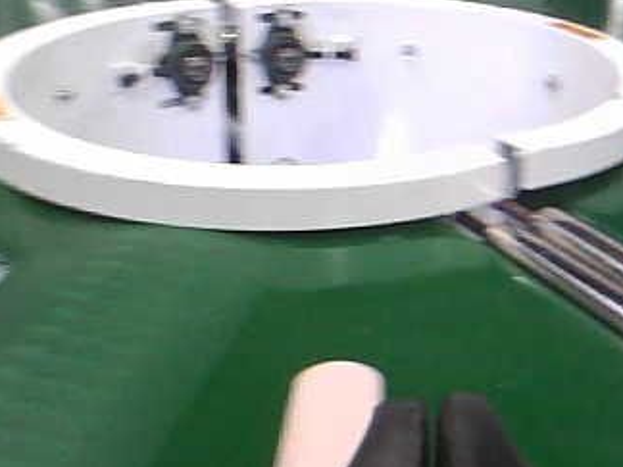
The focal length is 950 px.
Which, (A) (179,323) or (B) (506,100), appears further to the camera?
(B) (506,100)

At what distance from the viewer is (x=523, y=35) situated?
1073 mm

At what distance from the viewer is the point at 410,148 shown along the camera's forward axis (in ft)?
3.802

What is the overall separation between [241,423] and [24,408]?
0.107 metres

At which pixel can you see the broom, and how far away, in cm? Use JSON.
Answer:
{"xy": [314, 454], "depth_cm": 36.3}

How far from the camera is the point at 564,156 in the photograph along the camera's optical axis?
0.712 meters

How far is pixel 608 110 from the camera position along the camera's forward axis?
2.557 ft

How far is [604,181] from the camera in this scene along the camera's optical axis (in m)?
0.751

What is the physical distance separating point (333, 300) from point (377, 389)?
17.6cm

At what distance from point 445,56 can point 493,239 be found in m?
0.532

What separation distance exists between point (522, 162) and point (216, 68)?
1.693ft

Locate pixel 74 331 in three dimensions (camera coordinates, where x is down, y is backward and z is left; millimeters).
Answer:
(55, -553, 131)

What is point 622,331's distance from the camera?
54.3 cm

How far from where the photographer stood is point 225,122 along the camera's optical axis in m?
1.163

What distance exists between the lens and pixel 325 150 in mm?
1209

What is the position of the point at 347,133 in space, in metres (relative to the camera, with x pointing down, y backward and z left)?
(-0.126, -1.193, -0.045)

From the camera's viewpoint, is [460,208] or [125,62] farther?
[125,62]

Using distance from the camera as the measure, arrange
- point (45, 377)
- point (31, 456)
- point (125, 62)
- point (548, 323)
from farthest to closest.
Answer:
1. point (125, 62)
2. point (548, 323)
3. point (45, 377)
4. point (31, 456)
